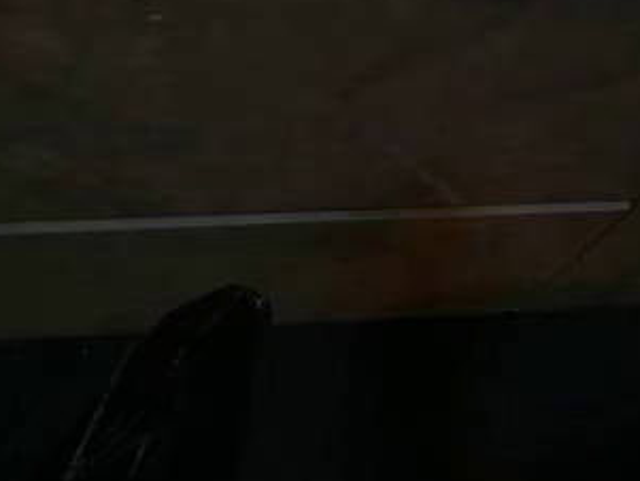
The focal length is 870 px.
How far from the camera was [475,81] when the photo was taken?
0.28 meters

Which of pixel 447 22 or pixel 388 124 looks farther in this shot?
pixel 388 124

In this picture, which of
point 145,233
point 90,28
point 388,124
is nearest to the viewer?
point 90,28

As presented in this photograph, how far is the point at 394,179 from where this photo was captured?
1.208 feet

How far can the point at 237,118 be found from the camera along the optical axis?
0.984 ft

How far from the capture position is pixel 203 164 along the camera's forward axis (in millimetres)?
342

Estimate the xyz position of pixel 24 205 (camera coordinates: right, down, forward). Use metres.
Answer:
(-0.122, -0.015, 0.383)

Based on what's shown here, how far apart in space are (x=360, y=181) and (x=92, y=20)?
0.512 ft

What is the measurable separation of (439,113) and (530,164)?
73mm

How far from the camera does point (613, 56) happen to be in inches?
10.43

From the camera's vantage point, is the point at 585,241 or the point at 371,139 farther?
the point at 585,241

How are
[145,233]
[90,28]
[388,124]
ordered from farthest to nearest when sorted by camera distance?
[145,233], [388,124], [90,28]

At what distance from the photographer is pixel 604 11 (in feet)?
0.78

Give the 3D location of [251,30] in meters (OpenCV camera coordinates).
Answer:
(-0.018, -0.058, 0.244)

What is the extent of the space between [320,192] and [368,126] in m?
0.07

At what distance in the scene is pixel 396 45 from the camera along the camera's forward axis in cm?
25.4

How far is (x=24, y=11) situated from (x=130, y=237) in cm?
21.1

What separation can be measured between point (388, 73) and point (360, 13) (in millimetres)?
37

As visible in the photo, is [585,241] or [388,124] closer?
[388,124]

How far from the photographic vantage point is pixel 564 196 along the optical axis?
40.5 centimetres

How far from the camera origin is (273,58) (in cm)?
26.0

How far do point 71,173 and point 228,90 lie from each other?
3.82 inches

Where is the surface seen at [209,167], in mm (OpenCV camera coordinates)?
(-42, -29, 344)
